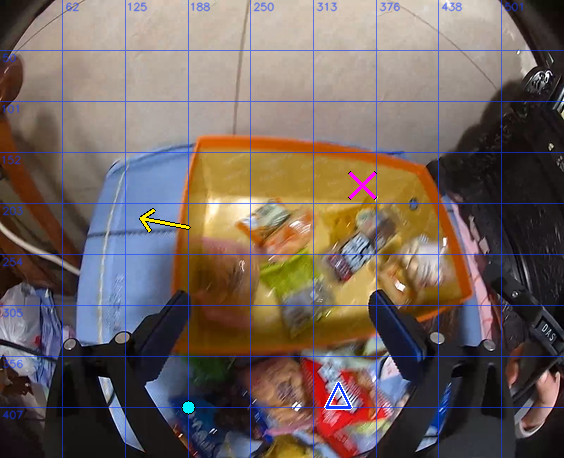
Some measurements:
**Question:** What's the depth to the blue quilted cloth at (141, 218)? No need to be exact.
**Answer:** Depth: 27 centimetres.

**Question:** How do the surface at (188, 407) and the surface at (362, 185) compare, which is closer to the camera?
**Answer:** Closer: the surface at (188, 407)

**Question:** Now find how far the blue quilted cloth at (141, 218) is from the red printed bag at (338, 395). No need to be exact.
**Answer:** Somewhere around 33 centimetres.

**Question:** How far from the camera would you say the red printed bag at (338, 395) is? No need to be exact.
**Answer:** Looks like 16 centimetres.

